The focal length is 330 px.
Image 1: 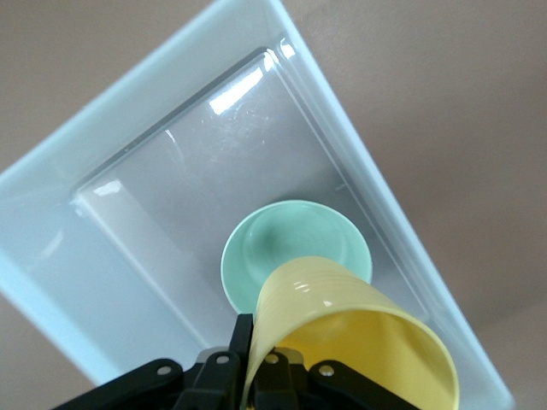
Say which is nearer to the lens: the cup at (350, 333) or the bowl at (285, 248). cup
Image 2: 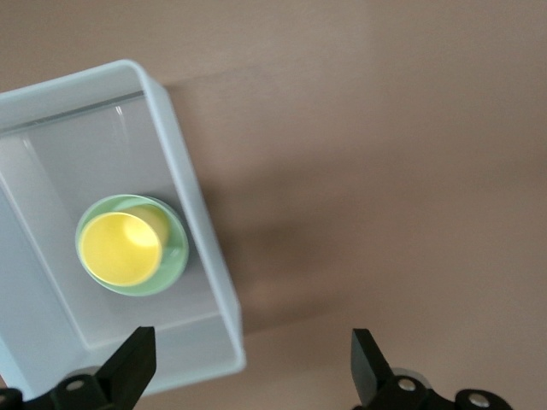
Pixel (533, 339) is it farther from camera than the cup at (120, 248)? yep
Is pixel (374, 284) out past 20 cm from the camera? yep
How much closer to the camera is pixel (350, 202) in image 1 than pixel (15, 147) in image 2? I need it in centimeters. 8.3
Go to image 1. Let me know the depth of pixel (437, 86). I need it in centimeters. 26.5
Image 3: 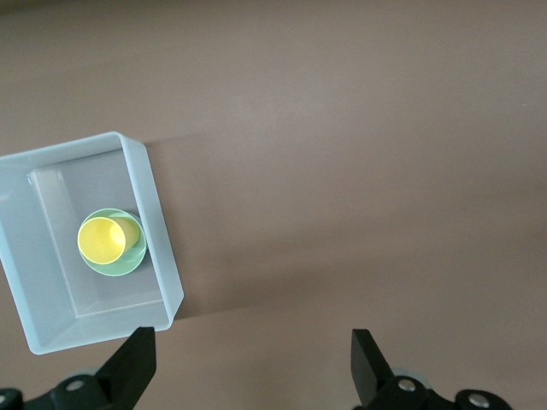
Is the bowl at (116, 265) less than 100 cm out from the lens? yep
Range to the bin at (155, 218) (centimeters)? 57.0
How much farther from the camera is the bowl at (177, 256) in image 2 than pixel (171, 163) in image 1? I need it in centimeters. 8.8
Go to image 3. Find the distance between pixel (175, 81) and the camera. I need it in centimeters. 58.1
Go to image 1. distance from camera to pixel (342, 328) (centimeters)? 21.1
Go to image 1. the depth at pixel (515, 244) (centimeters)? 30.1
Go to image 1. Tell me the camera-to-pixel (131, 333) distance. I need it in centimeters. 28.3
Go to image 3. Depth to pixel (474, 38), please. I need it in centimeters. 56.1
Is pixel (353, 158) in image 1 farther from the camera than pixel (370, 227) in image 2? nope
